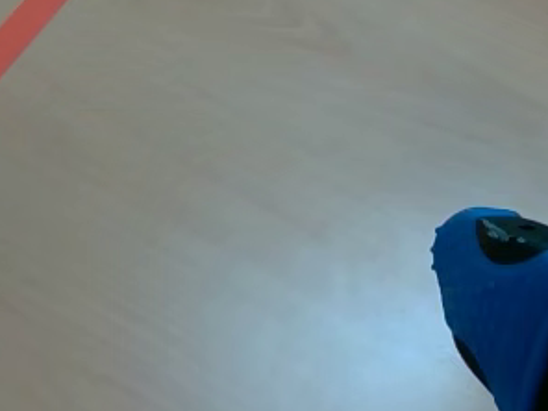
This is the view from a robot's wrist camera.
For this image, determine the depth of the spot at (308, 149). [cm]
38.7 cm.
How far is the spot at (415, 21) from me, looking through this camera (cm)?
44.3 cm.
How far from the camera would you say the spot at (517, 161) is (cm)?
40.8 cm.
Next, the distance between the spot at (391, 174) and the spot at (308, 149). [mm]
46 mm.
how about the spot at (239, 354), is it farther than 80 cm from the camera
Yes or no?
No.
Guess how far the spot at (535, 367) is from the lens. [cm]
9.3 cm.
